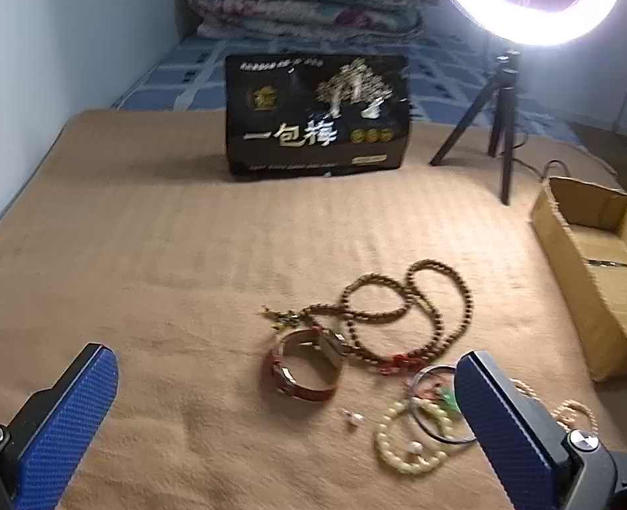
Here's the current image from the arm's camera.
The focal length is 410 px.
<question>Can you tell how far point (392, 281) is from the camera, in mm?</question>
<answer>389 mm</answer>
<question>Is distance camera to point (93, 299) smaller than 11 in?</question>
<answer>no</answer>
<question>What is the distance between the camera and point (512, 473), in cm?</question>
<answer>7.5 cm</answer>
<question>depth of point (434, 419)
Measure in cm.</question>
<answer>28.8 cm</answer>
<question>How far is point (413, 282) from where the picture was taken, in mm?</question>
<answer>386 mm</answer>
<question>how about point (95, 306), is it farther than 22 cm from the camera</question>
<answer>yes</answer>
